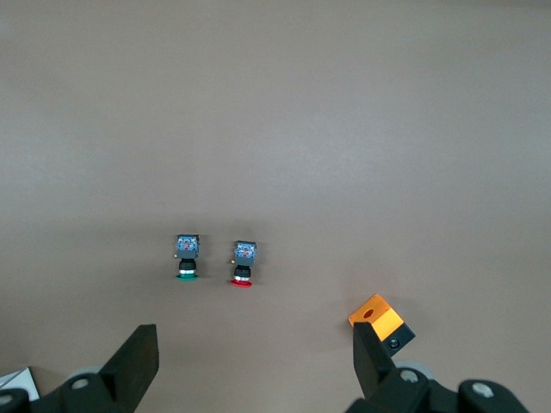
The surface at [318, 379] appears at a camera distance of 62.2 centimeters.
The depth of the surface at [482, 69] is 57.9 centimeters.
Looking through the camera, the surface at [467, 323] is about 61.7 centimeters away.
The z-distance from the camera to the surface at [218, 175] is 58.6 centimeters.
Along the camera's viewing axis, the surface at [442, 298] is 61.2 centimeters out.
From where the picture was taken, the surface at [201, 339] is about 61.1 centimeters away.
